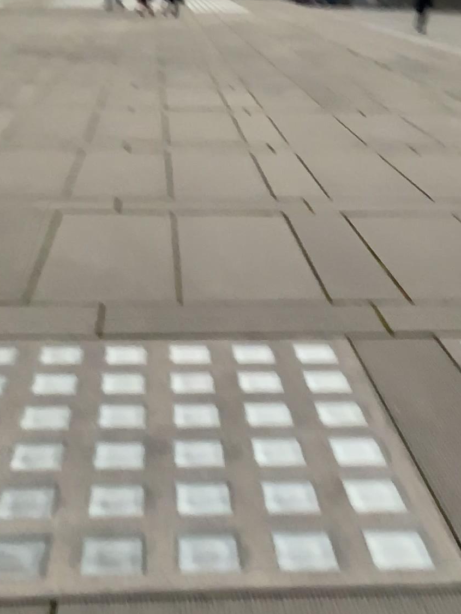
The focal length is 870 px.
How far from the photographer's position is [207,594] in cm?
219

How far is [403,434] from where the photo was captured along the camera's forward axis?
119 inches

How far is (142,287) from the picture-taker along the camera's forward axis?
4.29m

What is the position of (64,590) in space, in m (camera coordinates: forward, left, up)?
(2.18, 0.42, -0.71)

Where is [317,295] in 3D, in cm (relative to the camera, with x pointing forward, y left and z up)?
(429, -43, 6)

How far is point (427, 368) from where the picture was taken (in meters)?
3.54

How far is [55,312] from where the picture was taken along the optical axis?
395 cm

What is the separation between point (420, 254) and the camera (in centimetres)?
484

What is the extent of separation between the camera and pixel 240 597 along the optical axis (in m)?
2.19

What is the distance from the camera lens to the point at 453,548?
7.94ft

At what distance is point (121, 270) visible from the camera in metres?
4.49
